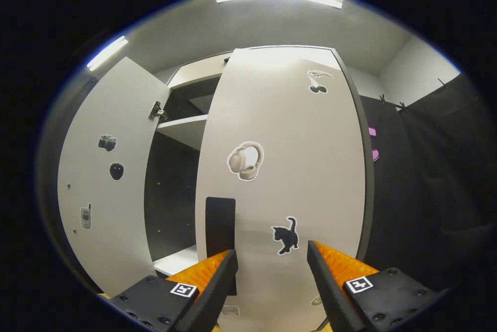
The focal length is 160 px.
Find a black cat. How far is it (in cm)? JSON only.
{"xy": [286, 235], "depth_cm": 21.2}
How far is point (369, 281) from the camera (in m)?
0.061
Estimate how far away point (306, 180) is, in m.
0.222
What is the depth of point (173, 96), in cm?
37.0
